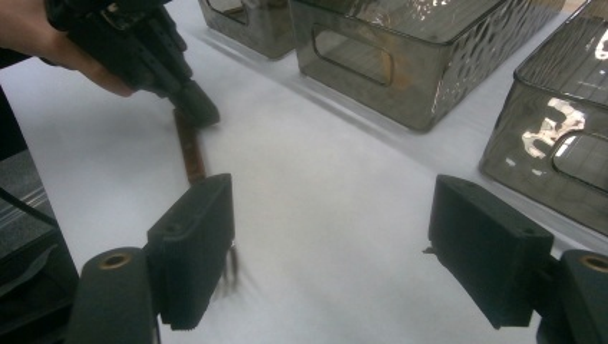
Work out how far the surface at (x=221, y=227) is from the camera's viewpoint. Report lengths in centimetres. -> 8.6 centimetres
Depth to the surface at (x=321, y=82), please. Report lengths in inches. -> 11.8 inches
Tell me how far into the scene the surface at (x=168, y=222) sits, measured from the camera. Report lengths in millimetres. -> 71 millimetres
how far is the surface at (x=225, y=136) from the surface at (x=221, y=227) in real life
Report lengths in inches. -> 7.9 inches
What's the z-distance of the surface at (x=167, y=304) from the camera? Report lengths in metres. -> 0.069 metres
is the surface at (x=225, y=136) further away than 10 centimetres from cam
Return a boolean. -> True
